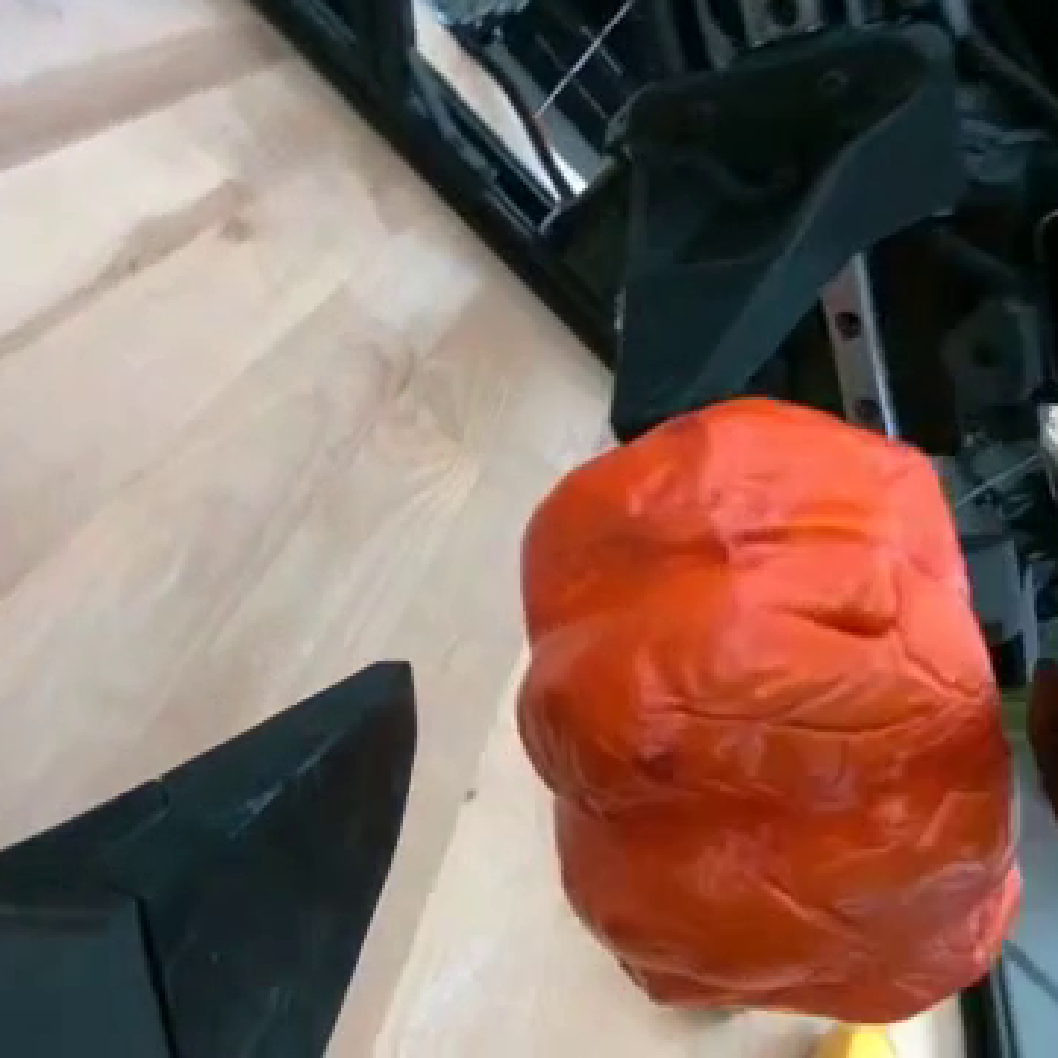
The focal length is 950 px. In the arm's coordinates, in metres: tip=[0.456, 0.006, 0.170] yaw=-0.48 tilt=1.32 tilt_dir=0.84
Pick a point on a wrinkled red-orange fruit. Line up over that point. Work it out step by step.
Wrinkled red-orange fruit: at (765, 739)
Going straight down, the gripper lands at: (722, 694)
Offset right in the image ~ -0.003 m
Offset up in the image ~ -0.012 m
Image right, in the arm's axes = (cos(yaw), sin(yaw)) = (cos(-0.48), sin(-0.48)) = (0.887, -0.462)
Image up, in the arm's axes = (-sin(yaw), cos(yaw)) = (0.462, 0.887)
Move = offset right * image right + offset up * image up = -0.003 * (0.887, -0.462) + (-0.012) * (0.462, 0.887) = (-0.008, -0.009) m
Target = tip + move = (0.456, 0.006) + (-0.008, -0.009) = (0.448, -0.003) m
Distance to move = sqrt((-0.008)**2 + (-0.009)**2) = 0.012 m
Lined up already (within 0.02 m)? 0.012 < 0.02, so yes
